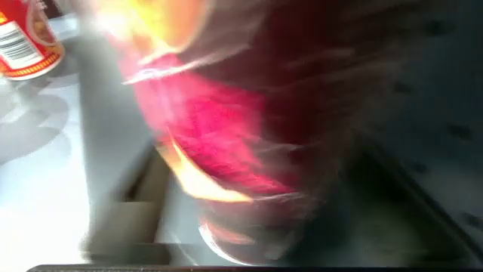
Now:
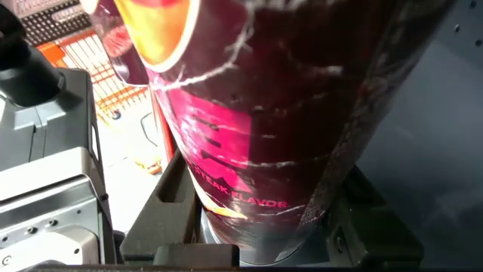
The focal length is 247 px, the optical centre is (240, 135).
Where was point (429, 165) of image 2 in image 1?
out of view
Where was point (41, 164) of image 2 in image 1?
out of view
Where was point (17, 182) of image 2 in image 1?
out of view
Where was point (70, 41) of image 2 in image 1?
out of view
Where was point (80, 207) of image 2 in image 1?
out of view
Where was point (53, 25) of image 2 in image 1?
out of view
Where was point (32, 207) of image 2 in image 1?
out of view
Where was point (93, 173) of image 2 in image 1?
out of view
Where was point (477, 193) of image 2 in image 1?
out of view
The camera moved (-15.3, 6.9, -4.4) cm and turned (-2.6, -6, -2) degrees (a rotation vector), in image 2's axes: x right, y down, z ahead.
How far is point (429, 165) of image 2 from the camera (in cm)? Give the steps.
Same point in image 1: out of view, so can't triangulate
Depth by eye ≈ 18.7 cm
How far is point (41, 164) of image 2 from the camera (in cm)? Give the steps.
Same point in image 1: out of view, so can't triangulate
Depth by eye ≈ 34.5 cm
